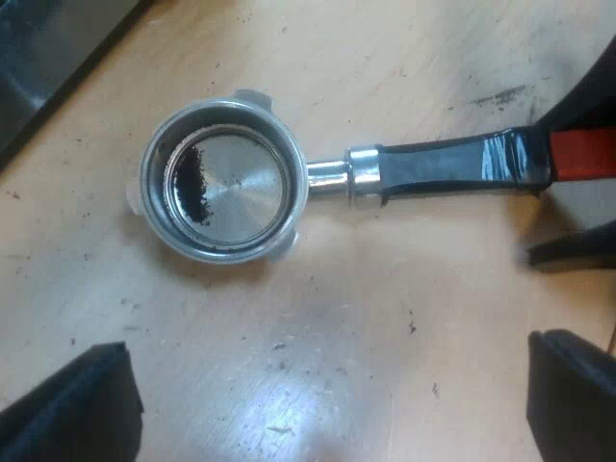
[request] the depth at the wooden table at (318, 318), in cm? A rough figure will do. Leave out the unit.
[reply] 24
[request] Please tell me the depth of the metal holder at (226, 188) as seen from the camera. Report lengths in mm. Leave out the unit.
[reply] 241
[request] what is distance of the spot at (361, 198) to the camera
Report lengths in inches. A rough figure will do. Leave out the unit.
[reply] 10
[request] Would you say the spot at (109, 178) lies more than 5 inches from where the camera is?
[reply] Yes
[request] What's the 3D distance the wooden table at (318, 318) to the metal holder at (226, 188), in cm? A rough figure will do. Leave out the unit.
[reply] 7
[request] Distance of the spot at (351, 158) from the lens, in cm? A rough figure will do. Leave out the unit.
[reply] 24
